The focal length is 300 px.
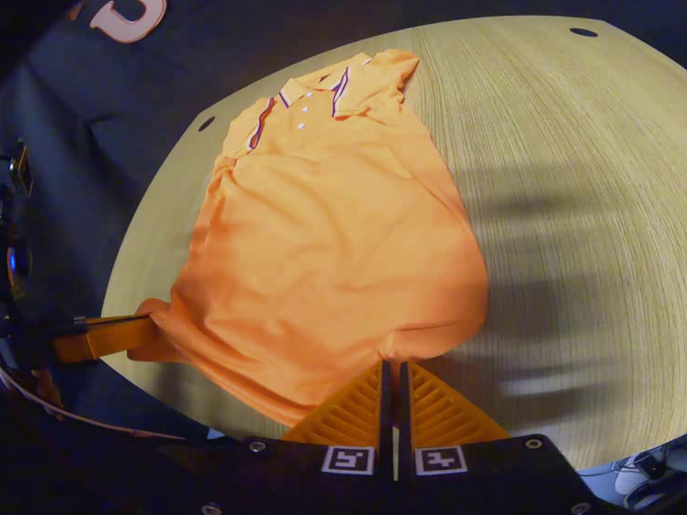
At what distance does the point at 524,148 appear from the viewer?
17.9cm

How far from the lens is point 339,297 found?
192mm

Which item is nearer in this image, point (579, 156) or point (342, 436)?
point (342, 436)

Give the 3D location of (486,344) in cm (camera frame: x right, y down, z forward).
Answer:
(7.6, 5.4, 13.9)

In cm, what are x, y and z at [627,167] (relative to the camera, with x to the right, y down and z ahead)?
(20.2, -7.4, 12.7)

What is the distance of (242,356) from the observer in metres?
0.20

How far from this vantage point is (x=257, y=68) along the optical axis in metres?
0.56

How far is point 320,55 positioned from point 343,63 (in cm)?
19.3

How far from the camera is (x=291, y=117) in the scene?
36.0 cm

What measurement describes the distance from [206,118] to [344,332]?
731mm

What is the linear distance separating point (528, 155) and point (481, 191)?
54 mm

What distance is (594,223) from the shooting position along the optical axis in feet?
0.43

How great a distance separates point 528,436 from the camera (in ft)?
0.20

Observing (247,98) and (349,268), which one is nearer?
(349,268)

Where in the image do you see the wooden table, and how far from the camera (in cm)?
(626,211), 12.1 cm

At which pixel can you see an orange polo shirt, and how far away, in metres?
(323, 248), 0.218 metres

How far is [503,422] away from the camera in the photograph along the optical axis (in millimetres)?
114

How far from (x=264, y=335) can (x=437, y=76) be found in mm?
354

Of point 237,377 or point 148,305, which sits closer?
point 237,377
